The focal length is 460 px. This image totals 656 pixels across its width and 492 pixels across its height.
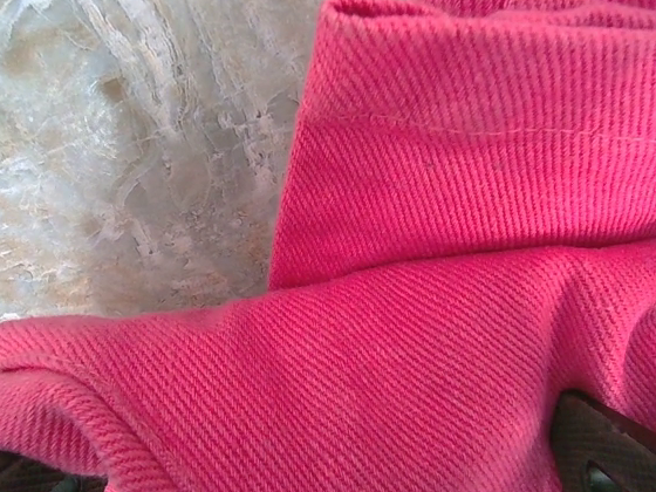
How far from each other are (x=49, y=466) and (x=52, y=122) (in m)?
0.066

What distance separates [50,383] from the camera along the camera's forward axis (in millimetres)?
69

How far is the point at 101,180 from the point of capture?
10.1cm

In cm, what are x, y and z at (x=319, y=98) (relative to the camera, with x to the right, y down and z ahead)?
(-0.1, -2.4, 7.5)

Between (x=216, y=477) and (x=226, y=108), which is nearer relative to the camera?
(x=216, y=477)

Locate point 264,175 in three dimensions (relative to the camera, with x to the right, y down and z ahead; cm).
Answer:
(-1.4, -1.6, 10.4)

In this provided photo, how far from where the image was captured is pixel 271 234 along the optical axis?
0.368 ft

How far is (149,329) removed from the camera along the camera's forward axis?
0.079 m

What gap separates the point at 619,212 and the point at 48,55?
113mm

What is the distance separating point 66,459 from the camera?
0.225 feet

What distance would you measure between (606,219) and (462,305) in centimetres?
3.3

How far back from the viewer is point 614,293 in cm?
8.1

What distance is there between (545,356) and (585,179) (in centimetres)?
3.2

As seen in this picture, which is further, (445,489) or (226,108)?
(226,108)

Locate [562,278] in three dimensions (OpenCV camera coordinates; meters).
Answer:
(0.043, 0.006, 0.084)

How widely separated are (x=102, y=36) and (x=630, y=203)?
0.104m

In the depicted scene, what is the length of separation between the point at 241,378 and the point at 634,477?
63mm

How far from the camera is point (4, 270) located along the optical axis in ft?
0.364

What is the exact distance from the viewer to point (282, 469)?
6.9 cm

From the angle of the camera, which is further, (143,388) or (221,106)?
(221,106)

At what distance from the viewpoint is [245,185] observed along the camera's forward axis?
0.344 feet
